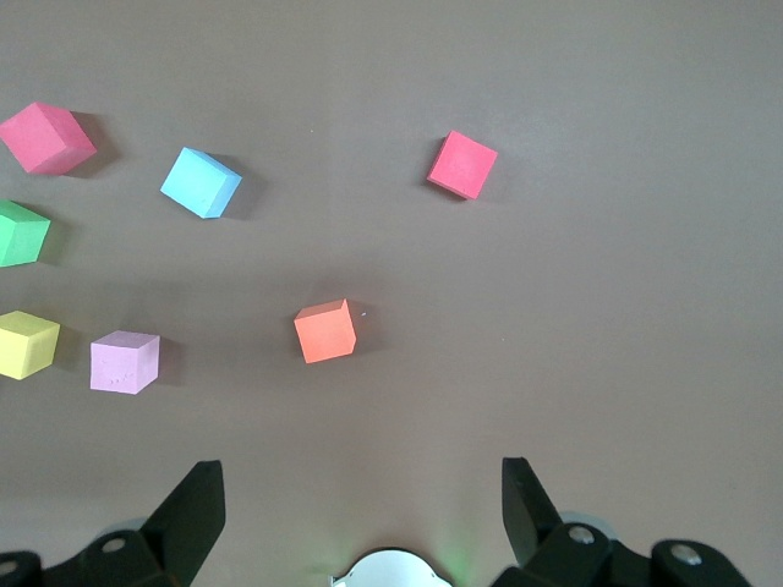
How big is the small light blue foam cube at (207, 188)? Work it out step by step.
Real size ≈ 7.5 cm
Edge pixels: (173, 167), (229, 201)
Size in the image = sqrt((229 - 173)^2 + (201 - 167)^2) = 66 px
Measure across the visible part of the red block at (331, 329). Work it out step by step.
Real size ≈ 6.8 cm
Edge pixels: (299, 338), (351, 325)
Size in the image = sqrt((351 - 299)^2 + (338 - 325)^2) = 54 px
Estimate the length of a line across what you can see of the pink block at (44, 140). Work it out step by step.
Real size ≈ 8.1 cm
Edge pixels: (17, 159), (75, 120)
Size in the image = sqrt((75 - 17)^2 + (159 - 120)^2) = 70 px
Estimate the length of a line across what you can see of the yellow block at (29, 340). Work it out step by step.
Real size ≈ 8.2 cm
Edge pixels: (29, 314), (29, 374)
Size in the image = 374 - 314 = 60 px
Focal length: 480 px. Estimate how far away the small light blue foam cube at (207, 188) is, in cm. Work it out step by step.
Depth = focal length * real size / size in the image = 480 * 7.5 / 66 = 54.5 cm
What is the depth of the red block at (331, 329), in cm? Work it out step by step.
Depth = focal length * real size / size in the image = 480 * 6.8 / 54 = 60.4 cm
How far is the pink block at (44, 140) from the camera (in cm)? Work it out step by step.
Depth = focal length * real size / size in the image = 480 * 8.1 / 70 = 55.5 cm
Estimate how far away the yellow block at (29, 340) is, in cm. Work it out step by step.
Depth = focal length * real size / size in the image = 480 * 8.2 / 60 = 65.6 cm
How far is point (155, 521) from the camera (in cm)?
11.4
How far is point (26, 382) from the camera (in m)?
0.67
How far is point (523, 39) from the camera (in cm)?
58.0
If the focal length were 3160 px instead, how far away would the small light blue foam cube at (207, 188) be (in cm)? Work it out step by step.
Depth = focal length * real size / size in the image = 3160 * 7.5 / 66 = 359.1 cm
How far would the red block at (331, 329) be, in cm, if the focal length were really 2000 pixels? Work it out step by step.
Depth = focal length * real size / size in the image = 2000 * 6.8 / 54 = 251.9 cm
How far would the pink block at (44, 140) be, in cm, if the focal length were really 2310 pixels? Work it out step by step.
Depth = focal length * real size / size in the image = 2310 * 8.1 / 70 = 267.3 cm
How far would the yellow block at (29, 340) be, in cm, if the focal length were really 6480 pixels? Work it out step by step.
Depth = focal length * real size / size in the image = 6480 * 8.2 / 60 = 885.6 cm
